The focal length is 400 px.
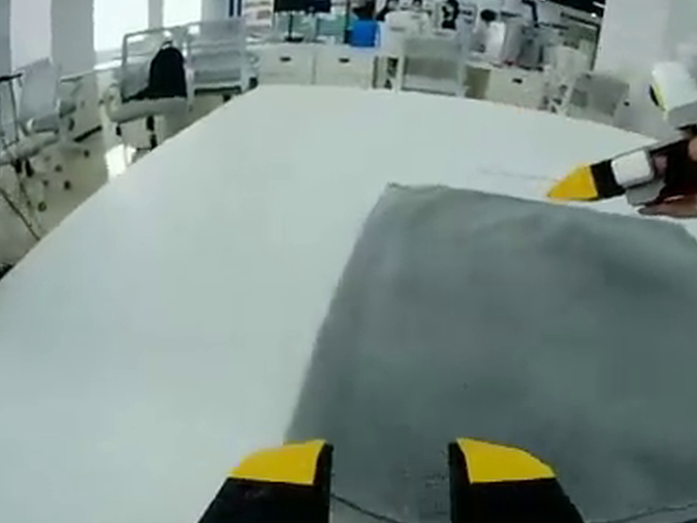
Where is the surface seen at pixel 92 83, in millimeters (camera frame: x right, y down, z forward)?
(-2242, -1476, 2623)

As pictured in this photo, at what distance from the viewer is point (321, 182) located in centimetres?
42.1

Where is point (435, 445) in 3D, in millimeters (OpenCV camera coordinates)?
(38, 86, 168)

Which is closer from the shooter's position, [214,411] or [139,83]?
[214,411]

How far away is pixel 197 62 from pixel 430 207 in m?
2.723

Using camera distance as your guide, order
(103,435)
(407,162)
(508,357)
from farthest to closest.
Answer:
(407,162)
(508,357)
(103,435)

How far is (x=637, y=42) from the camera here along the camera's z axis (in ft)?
7.776

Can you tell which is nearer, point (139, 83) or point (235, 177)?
point (235, 177)

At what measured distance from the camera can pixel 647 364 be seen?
0.658ft

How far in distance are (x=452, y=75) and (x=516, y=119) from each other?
1995 mm

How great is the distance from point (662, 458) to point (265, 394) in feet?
0.709

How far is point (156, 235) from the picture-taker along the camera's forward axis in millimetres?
321

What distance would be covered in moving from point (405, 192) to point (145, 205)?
273mm

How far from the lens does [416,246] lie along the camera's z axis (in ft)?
1.036

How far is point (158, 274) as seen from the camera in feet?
0.898

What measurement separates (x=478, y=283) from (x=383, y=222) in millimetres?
108

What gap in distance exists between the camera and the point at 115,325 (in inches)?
8.93

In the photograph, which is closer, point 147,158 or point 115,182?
point 115,182

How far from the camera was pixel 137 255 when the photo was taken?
29.4 cm

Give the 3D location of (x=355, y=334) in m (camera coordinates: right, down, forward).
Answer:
(0.003, 0.043, 0.231)

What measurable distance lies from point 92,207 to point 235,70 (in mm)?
2543

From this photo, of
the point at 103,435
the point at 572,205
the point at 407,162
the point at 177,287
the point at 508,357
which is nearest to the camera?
the point at 103,435

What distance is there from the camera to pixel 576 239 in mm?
339
